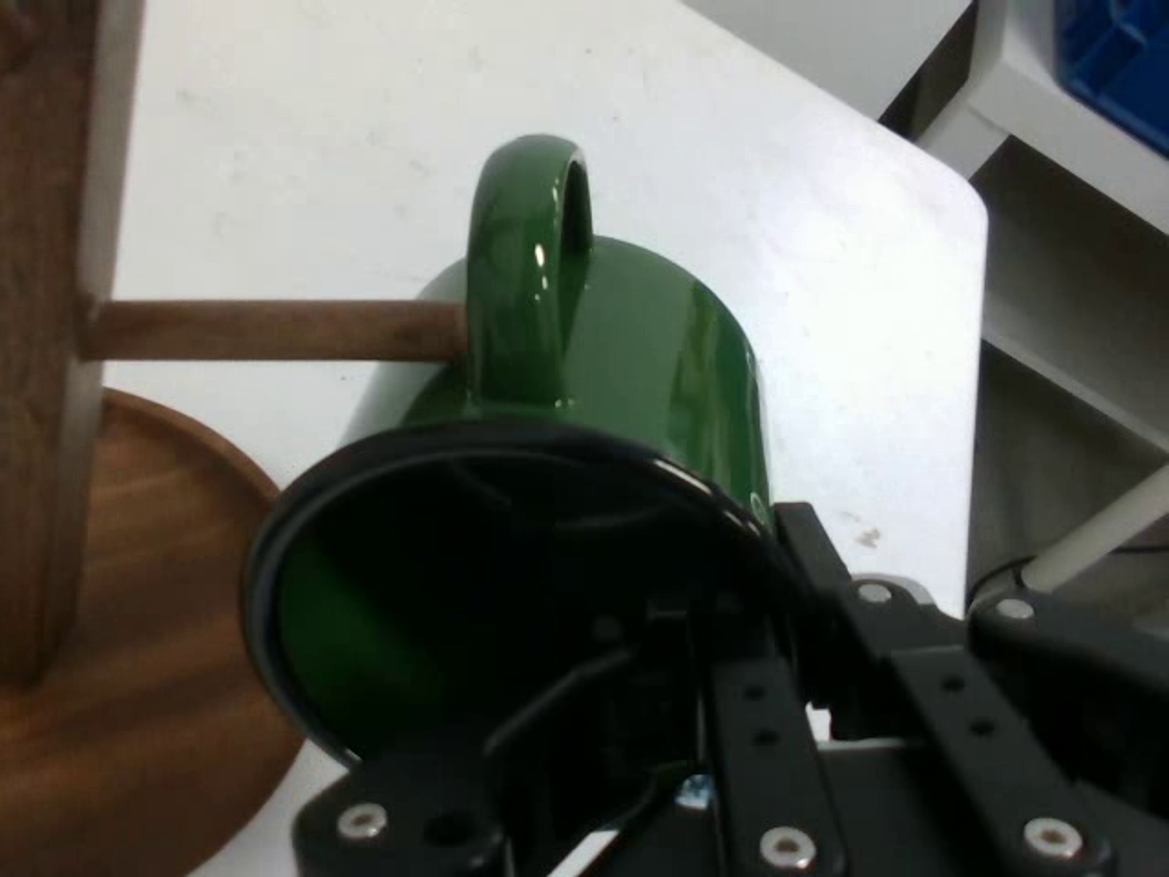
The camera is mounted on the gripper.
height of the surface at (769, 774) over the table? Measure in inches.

7.9 inches

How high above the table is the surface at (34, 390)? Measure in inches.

5.2 inches

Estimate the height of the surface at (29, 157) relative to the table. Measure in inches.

7.0 inches

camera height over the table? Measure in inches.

11.4 inches

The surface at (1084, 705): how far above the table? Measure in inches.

7.7 inches

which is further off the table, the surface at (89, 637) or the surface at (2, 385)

The surface at (2, 385)

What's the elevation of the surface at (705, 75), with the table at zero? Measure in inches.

0.0 inches

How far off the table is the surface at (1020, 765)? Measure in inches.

8.4 inches

